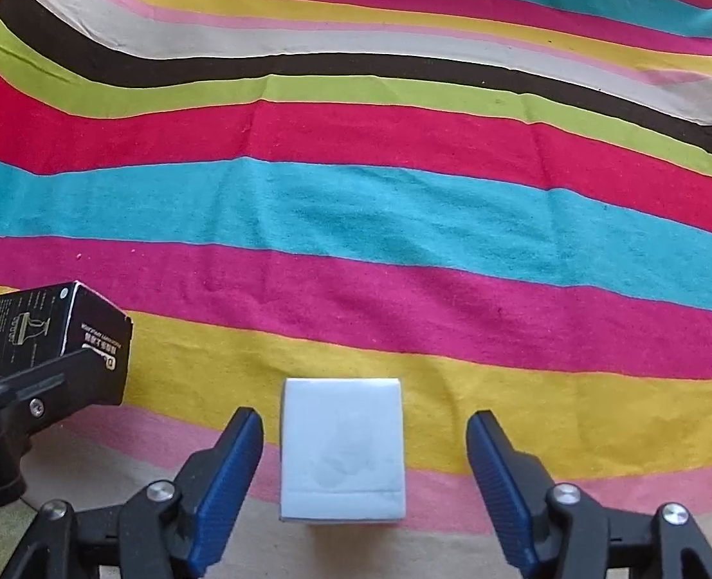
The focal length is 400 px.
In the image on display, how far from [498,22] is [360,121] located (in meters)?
0.254

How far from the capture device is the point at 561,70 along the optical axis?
0.281 metres

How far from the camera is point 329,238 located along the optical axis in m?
0.188

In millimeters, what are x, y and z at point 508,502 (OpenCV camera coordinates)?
(34, 48, 75)

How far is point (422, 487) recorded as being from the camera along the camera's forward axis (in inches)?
5.06

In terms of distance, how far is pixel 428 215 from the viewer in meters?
0.191

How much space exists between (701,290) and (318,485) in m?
0.222

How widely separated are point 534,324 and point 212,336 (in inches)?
5.50

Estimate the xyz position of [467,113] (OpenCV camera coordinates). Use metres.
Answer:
(0.073, -0.118, 0.238)

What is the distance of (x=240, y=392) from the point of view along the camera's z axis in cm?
15.2

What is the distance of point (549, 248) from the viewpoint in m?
0.179

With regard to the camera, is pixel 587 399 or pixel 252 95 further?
pixel 252 95

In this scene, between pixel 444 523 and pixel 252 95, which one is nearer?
pixel 444 523

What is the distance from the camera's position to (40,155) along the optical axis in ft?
0.824

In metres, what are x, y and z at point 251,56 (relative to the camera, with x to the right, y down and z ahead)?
(-0.095, -0.212, 0.305)

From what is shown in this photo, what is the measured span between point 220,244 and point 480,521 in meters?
0.169

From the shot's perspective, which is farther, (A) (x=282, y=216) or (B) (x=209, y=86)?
(B) (x=209, y=86)

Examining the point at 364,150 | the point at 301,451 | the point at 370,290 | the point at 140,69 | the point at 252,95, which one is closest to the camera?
the point at 301,451

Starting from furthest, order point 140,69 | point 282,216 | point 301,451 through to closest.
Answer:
point 140,69, point 282,216, point 301,451

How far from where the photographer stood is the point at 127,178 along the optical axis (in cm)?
23.0

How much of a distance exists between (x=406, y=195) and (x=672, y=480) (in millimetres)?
190

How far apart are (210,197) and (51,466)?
0.168 m

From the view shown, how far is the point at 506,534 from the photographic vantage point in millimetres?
72
